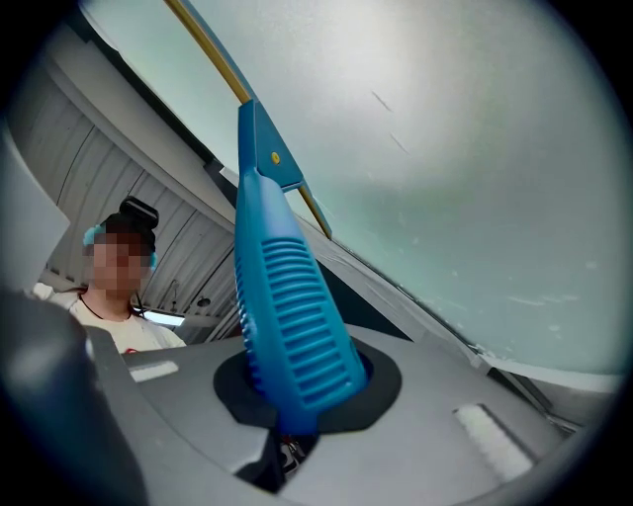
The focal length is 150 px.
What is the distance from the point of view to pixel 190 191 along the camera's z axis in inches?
43.92

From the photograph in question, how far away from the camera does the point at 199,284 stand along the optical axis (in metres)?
1.934

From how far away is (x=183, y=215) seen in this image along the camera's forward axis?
1366mm

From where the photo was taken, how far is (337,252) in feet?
0.987

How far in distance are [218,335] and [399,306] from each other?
10.629ft

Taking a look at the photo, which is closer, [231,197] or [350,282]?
[350,282]

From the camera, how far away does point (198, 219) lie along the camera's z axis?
151.1 centimetres

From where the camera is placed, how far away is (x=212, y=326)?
2.374 metres

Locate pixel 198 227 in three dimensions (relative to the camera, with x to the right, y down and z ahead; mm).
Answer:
(-1399, -225, 1557)

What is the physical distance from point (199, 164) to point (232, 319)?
247.5 cm

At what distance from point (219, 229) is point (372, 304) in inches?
81.00

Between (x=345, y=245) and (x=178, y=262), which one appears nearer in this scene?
(x=345, y=245)

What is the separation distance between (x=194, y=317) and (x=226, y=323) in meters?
0.580

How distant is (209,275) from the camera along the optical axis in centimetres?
199.5

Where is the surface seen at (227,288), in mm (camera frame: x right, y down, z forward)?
(-1497, 734, 2373)

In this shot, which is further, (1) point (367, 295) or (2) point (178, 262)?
(2) point (178, 262)

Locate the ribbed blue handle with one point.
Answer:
[288, 307]

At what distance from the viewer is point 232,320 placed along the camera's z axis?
237.1cm
